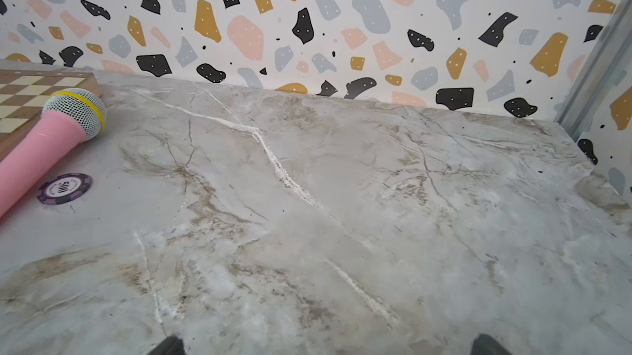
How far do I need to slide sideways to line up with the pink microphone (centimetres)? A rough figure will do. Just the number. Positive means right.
-26
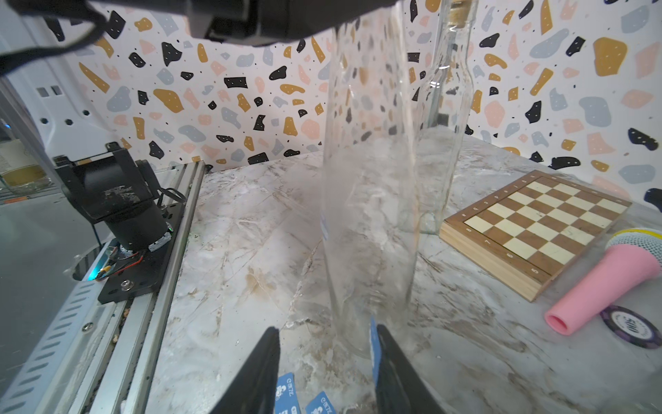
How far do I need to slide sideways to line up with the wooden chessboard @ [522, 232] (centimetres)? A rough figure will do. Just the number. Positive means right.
25
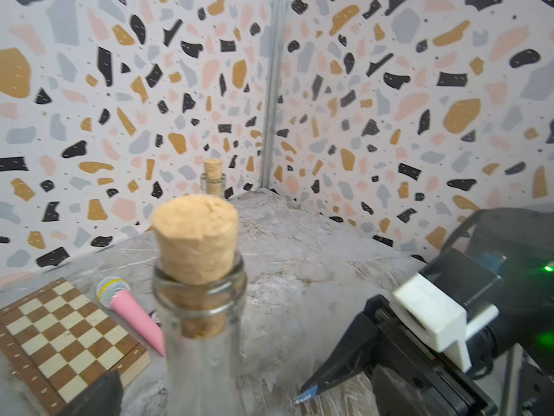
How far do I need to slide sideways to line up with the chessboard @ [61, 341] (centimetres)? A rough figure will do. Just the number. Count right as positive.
-27
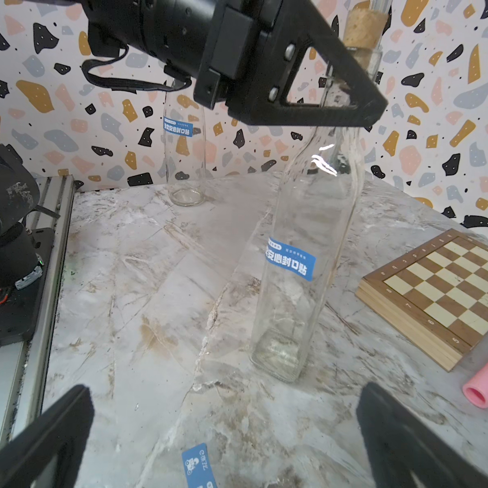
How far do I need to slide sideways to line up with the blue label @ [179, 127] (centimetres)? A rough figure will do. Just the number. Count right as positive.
-8
